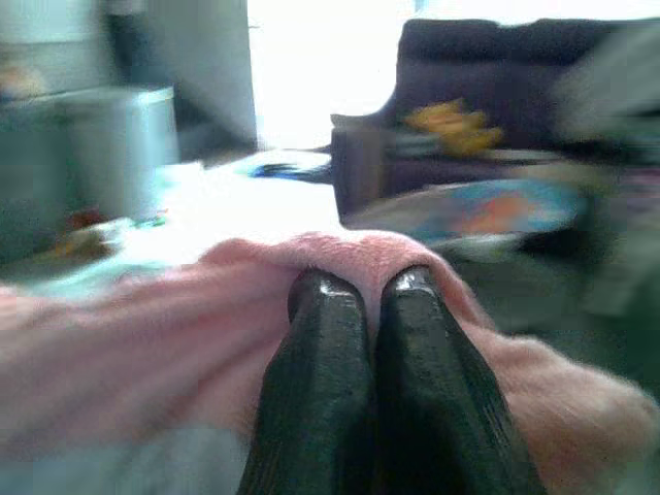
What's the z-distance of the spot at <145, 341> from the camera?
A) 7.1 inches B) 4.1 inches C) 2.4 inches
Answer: B
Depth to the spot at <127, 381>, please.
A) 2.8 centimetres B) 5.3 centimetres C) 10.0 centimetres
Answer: C
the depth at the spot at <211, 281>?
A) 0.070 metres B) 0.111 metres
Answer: B
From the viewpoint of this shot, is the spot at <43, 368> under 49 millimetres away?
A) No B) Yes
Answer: A
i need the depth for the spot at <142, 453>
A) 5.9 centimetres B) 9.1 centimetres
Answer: B
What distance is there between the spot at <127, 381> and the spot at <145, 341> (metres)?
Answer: 0.010 metres
